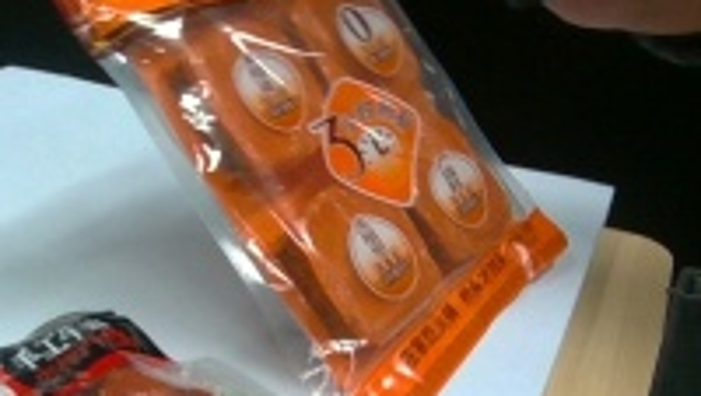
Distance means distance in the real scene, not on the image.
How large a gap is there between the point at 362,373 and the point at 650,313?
19.3cm

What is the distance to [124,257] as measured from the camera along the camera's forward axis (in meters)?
0.37

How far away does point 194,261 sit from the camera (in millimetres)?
376

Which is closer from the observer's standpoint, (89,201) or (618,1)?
(618,1)

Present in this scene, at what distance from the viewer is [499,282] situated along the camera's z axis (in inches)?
14.60

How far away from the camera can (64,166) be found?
0.47 meters

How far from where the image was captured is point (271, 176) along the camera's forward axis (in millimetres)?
302

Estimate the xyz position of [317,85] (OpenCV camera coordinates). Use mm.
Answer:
(-16, -48, 335)

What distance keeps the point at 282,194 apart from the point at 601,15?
18.2 centimetres

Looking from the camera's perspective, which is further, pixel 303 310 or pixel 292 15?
pixel 292 15

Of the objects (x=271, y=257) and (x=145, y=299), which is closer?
(x=271, y=257)

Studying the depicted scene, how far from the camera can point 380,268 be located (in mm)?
321

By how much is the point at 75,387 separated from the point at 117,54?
0.405 feet

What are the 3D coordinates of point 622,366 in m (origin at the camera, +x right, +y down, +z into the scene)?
(0.122, 0.078, 0.369)

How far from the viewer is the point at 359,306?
0.31 metres

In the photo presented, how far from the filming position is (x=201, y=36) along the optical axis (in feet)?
1.00

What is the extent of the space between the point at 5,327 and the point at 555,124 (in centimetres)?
89.5
